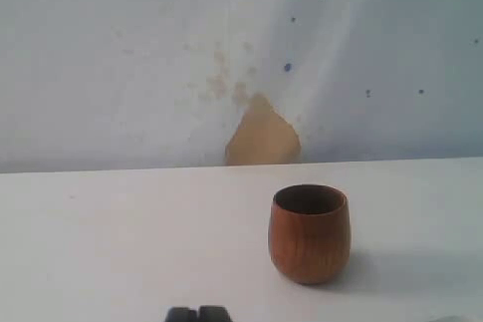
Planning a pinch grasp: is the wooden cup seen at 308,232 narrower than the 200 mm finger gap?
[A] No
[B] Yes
[B]
